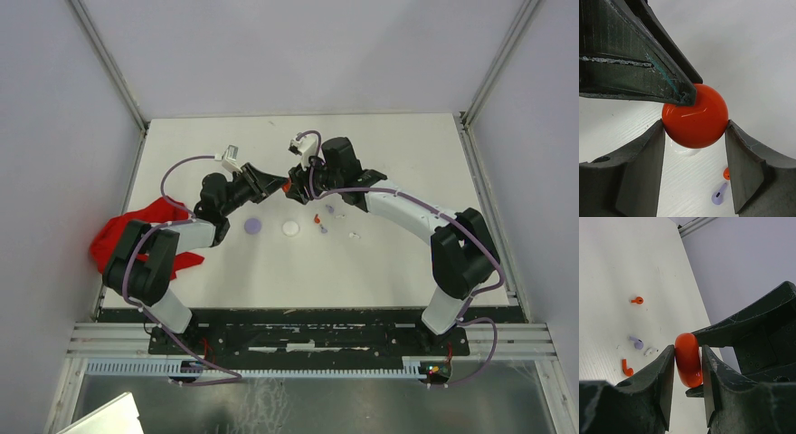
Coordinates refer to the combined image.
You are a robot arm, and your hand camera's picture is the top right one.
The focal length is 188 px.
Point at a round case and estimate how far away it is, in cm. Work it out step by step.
Position in the image: (696, 113)
Opposite edges: (670, 137), (723, 99)
Apparent size = sqrt((723 - 670)^2 + (137 - 99)^2) = 65 px
Physical size ≈ 4.7 cm
Distance from the camera = focal length * physical size / apparent size = 188 * 4.7 / 65 = 13.6 cm
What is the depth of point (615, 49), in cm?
11.3
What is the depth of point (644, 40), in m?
0.108
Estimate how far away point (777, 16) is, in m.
0.314
